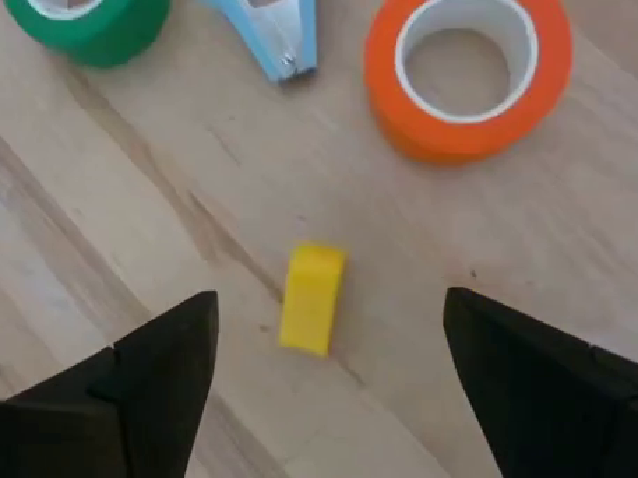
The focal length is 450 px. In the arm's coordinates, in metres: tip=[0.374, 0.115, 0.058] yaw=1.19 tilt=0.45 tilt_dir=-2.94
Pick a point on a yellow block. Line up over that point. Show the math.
Yellow block: at (317, 260)
Spot straight below the gripper: (359, 282)
Offset right in the picture ≈ -0.011 m
Offset up in the picture ≈ 0.009 m
Picture right, in the arm's axes = (cos(yaw), sin(yaw)) = (cos(1.19), sin(1.19)) = (0.372, 0.928)
Picture up, in the arm's axes = (-sin(yaw), cos(yaw)) = (-0.928, 0.372)
Move = offset right × picture right + offset up × picture up = -0.011 × (0.372, 0.928) + 0.009 × (-0.928, 0.372) = (-0.012, -0.007) m
Goal = tip + move = (0.374, 0.115) + (-0.012, -0.007) = (0.362, 0.108) m
Length of the move = √((-0.012)² + (-0.007)²) = 0.014 m
Lined up already (within 0.02 m)? 0.014 < 0.02, so yes
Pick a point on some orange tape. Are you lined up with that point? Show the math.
Orange tape: at (500, 4)
Spot straight below the gripper: (359, 282)
Offset right in the picture ≈ 0.045 m
Offset up in the picture ≈ 0.089 m
Picture right, in the arm's axes = (cos(yaw), sin(yaw)) = (cos(1.19), sin(1.19)) = (0.372, 0.928)
Picture up, in the arm's axes = (-sin(yaw), cos(yaw)) = (-0.928, 0.372)
Move = offset right × picture right + offset up × picture up = 0.045 × (0.372, 0.928) + 0.089 × (-0.928, 0.372) = (-0.066, 0.075) m
Goal = tip + move = (0.374, 0.115) + (-0.066, 0.075) = (0.308, 0.190) m
Length of the move = √((-0.066)² + 0.075²) = 0.100 m
Lined up (within 0.02 m)? 0.100 ≥ 0.02, so no
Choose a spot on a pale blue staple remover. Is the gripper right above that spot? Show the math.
Pale blue staple remover: at (277, 24)
Spot straight below the gripper: (359, 282)
Offset right in the picture ≈ -0.027 m
Offset up in the picture ≈ 0.092 m
Picture right, in the arm's axes = (cos(yaw), sin(yaw)) = (cos(1.19), sin(1.19)) = (0.372, 0.928)
Picture up, in the arm's axes = (-sin(yaw), cos(yaw)) = (-0.928, 0.372)
Move = offset right × picture right + offset up × picture up = -0.027 × (0.372, 0.928) + 0.092 × (-0.928, 0.372) = (-0.095, 0.009) m
Goal = tip + move = (0.374, 0.115) + (-0.095, 0.009) = (0.279, 0.124) m
Length of the move = √((-0.095)² + 0.009²) = 0.095 m
Lined up (within 0.02 m)? 0.095 ≥ 0.02, so no
